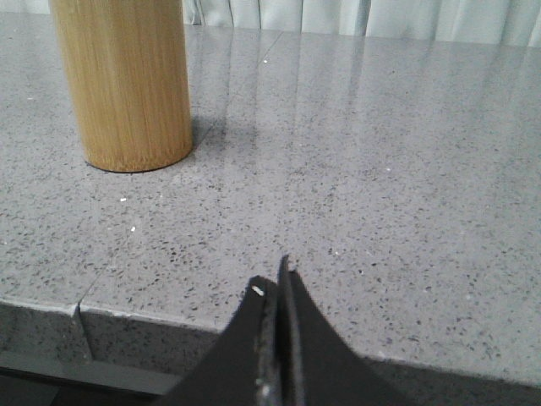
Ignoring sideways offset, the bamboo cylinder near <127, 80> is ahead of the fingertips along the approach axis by 17.0 cm.
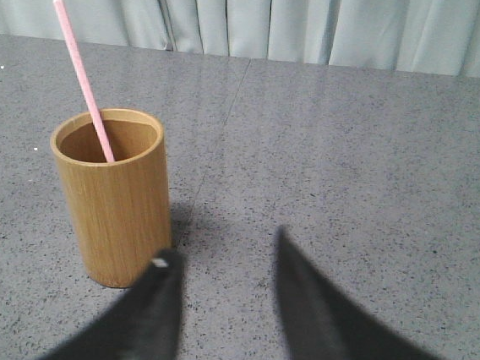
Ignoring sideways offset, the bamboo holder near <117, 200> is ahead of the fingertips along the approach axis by 17.4 cm.
